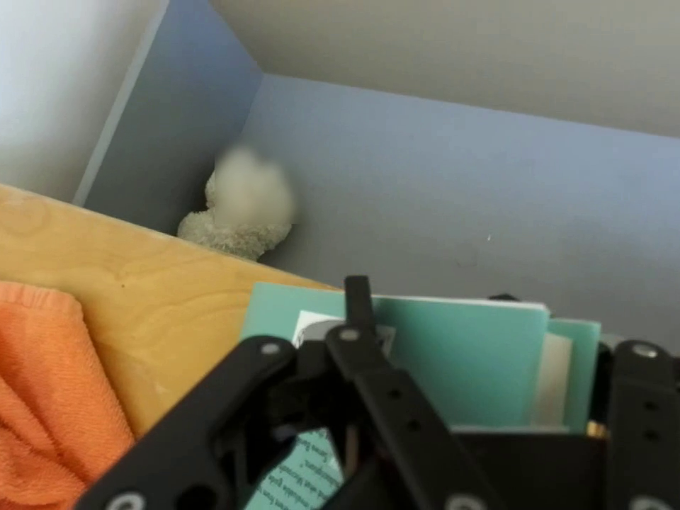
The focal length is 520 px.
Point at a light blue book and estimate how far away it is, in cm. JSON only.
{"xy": [475, 335], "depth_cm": 14.2}
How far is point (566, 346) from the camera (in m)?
0.124
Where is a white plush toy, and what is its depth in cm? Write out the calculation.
Position in the image: (242, 225)
Opposite edges: (205, 187), (285, 235)
Span in pixels = √((285 - 205)² + (235 - 187)²) = 93 px
True span ≈ 8.7 cm
Depth = focal length · true span / span in pixels = 520 · 8.7 / 93 = 48.6 cm
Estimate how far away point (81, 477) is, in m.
0.258
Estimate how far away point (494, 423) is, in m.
0.131
